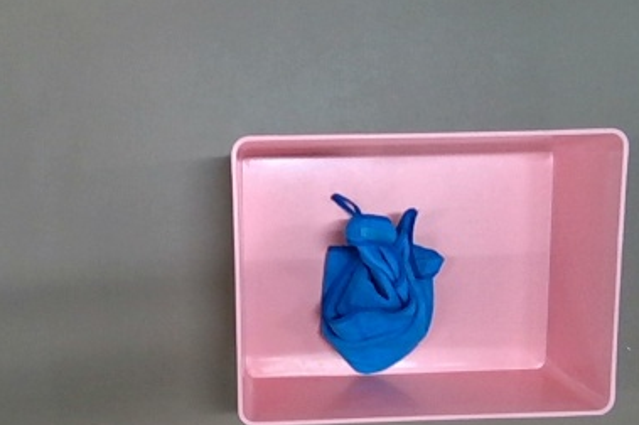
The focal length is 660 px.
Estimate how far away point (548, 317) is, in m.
0.640
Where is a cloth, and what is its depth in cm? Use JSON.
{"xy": [375, 297], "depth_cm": 59.2}
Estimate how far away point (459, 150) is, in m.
0.614
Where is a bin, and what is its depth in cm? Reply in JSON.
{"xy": [590, 277], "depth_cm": 57.2}
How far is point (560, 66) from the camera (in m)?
0.608
